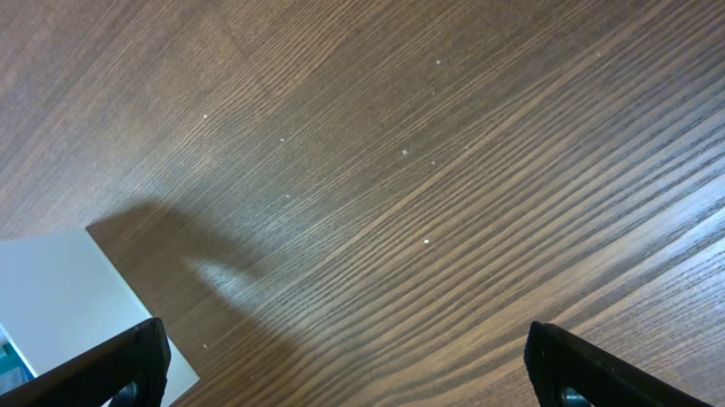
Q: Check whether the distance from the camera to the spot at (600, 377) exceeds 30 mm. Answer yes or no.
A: Yes.
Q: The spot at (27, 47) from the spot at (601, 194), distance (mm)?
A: Roughly 512 mm.
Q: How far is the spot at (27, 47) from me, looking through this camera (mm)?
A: Roughly 350 mm.
